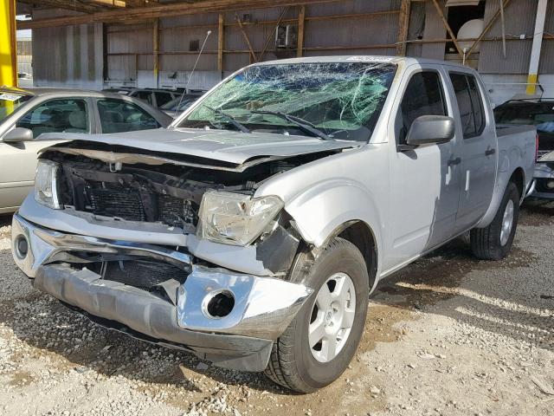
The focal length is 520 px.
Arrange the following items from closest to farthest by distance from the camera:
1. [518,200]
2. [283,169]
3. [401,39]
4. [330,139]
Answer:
[283,169] → [330,139] → [518,200] → [401,39]

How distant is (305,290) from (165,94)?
41.8 ft

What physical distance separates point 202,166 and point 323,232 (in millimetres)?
651

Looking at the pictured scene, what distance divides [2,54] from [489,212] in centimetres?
803

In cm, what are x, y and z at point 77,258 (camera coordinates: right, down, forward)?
(-106, 27, 279)

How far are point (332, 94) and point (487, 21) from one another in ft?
44.0

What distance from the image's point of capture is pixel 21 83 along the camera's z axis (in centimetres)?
3344

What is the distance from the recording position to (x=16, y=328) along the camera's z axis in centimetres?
343

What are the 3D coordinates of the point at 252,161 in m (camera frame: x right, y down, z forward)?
(-0.12, -0.22, 2.44)

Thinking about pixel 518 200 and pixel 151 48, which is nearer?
pixel 518 200

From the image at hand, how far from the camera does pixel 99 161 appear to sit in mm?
2928

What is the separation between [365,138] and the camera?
127 inches

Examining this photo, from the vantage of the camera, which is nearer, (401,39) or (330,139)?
(330,139)

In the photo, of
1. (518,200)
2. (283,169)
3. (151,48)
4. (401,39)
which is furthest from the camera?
(151,48)

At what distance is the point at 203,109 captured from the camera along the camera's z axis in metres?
4.07

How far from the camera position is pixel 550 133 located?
26.5 feet

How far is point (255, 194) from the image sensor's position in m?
2.33

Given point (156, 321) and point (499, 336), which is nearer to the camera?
point (156, 321)

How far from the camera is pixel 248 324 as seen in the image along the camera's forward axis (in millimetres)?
2225

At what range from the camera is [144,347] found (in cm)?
325

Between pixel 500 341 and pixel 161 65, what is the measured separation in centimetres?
2151

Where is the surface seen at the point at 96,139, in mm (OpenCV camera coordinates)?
(-988, -372, 2865)

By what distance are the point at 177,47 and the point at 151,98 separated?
892 centimetres
